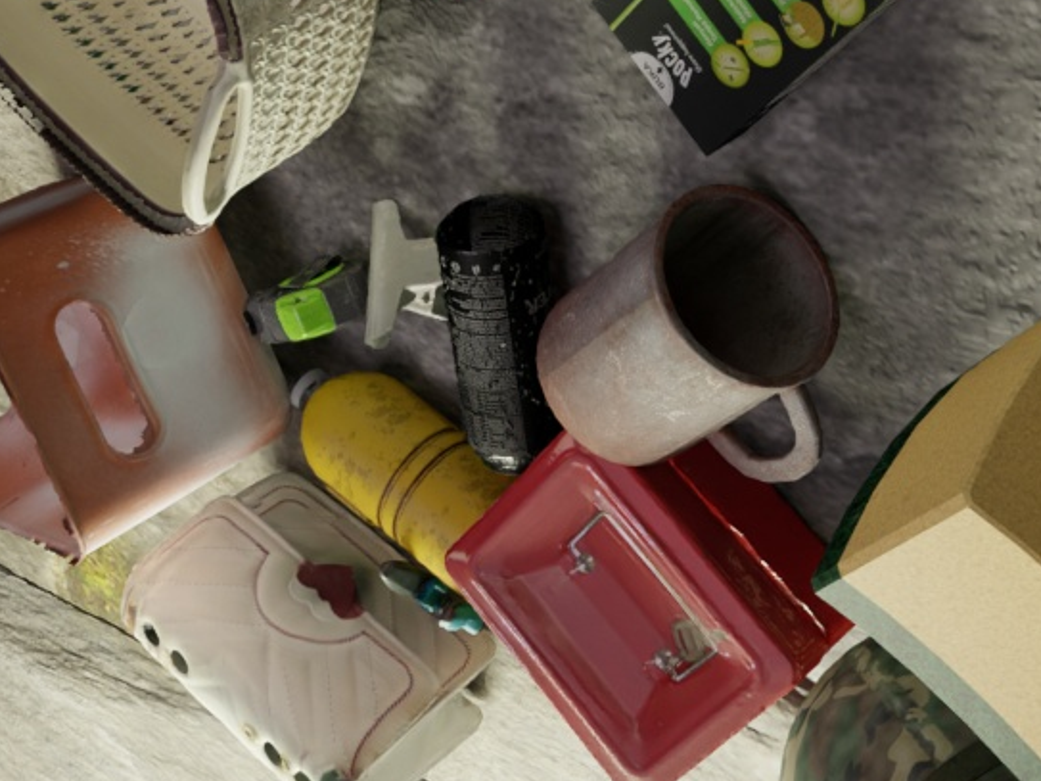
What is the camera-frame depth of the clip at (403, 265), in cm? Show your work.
Edges: (386, 199), (378, 349)
Actual size across the view ~ 7.5 cm
Size in pixels = sqrt((386 - 378)**2 + (349 - 199)**2) = 150 px
Focal length ~ 1760 px
Distance from the camera = focal length * actual size / size in pixels = 1760 * 7.5 / 150 = 88.0 cm
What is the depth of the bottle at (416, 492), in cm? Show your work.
Edges: (298, 383), (473, 525)
Actual size across the view ~ 12.3 cm
Size in pixels = sqrt((473 - 298)**2 + (525 - 383)**2) = 225 px
Distance from the camera = focal length * actual size / size in pixels = 1760 * 12.3 / 225 = 96.2 cm
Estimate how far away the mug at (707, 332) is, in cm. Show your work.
Edges: (540, 332), (839, 332)
Actual size across the view ~ 12.7 cm
Size in pixels = 839 - 540 = 299 px
Distance from the camera = focal length * actual size / size in pixels = 1760 * 12.7 / 299 = 74.8 cm
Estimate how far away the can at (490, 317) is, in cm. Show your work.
Edges: (486, 195), (518, 475)
Actual size across the view ~ 13.8 cm
Size in pixels = sqrt((518 - 486)**2 + (475 - 195)**2) = 282 px
Distance from the camera = focal length * actual size / size in pixels = 1760 * 13.8 / 282 = 86.1 cm
